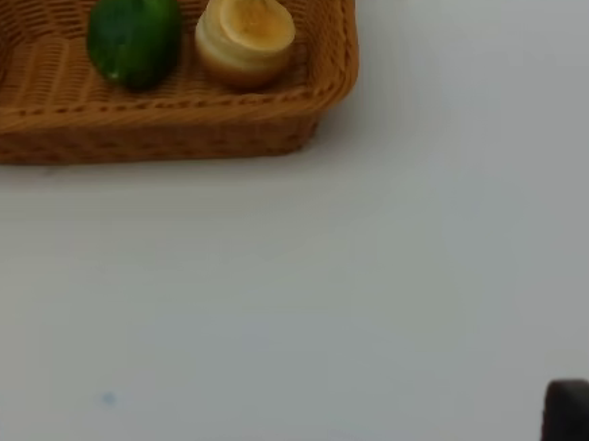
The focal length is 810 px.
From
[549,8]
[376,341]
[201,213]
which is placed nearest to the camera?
[376,341]

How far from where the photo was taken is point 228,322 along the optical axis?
45.8cm

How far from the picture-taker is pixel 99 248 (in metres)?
0.50

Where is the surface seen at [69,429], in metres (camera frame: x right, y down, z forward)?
(-0.117, 0.109, 0.417)

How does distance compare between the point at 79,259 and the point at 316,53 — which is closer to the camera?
the point at 79,259

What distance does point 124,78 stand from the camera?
1.825ft

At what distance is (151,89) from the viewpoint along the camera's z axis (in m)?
0.58

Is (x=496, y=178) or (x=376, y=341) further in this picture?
(x=496, y=178)

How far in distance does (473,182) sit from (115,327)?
0.24 m

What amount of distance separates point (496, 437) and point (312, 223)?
170 mm

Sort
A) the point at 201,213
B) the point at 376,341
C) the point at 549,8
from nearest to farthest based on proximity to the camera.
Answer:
the point at 376,341 < the point at 201,213 < the point at 549,8

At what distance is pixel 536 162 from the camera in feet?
1.75

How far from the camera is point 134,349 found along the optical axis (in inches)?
17.69

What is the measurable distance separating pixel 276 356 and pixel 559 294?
6.27 inches

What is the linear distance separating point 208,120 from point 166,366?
14.8 centimetres

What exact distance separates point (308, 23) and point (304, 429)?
0.33 meters

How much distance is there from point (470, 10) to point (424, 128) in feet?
0.48

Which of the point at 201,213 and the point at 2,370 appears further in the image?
the point at 201,213

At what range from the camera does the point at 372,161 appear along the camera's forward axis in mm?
543

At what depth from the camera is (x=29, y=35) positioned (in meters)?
0.64

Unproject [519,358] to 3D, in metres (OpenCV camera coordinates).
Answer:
(0.116, 0.071, 0.433)

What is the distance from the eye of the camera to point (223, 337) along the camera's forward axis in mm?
451

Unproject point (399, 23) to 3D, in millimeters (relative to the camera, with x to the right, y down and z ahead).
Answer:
(82, -154, 648)
